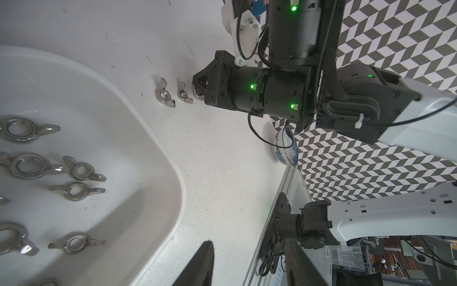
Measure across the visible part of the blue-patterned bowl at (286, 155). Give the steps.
True size ≈ 10.7 cm
Opposite edges: (275, 135), (296, 164)
Size in the image = √((296 - 275)² + (164 - 135)²) = 36 px
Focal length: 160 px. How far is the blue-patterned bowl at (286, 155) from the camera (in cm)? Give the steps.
Depth = focal length · true size / size in the image = 160 · 10.7 / 36 = 47.6 cm
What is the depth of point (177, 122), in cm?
24.7
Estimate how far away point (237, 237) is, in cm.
31.2
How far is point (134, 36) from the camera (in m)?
0.216
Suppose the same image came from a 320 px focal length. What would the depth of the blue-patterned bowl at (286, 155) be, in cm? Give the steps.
Depth = focal length · true size / size in the image = 320 · 10.7 / 36 = 95.1 cm
